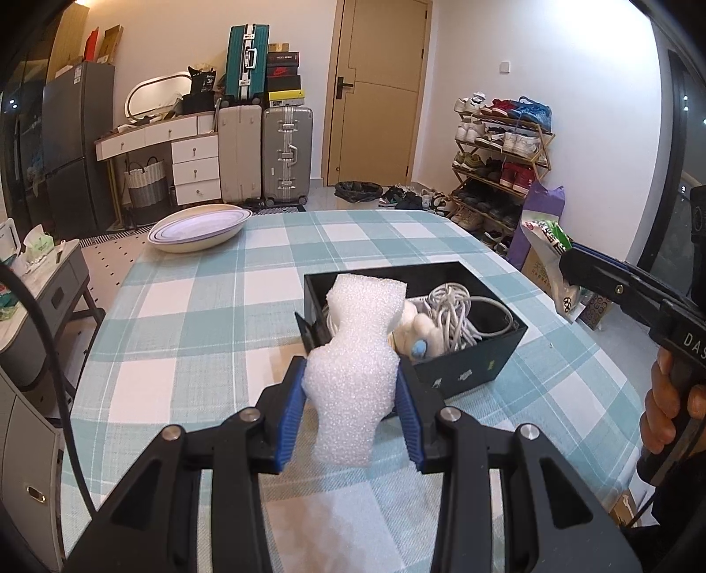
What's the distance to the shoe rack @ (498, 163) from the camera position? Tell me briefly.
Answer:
It's 1415 millimeters away.
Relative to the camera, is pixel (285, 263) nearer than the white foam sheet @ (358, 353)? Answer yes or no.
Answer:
no
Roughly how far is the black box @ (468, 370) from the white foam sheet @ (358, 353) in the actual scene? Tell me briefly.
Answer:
Around 137 millimeters.
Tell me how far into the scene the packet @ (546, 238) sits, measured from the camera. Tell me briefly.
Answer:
122 millimeters from the camera.
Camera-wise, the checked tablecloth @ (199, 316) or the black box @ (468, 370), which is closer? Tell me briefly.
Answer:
That would be the black box.
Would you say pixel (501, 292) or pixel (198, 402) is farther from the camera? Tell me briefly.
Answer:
Farther: pixel (501, 292)
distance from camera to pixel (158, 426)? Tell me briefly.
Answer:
Estimated at 166 millimeters.
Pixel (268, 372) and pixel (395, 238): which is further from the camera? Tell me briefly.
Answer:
Probably pixel (395, 238).
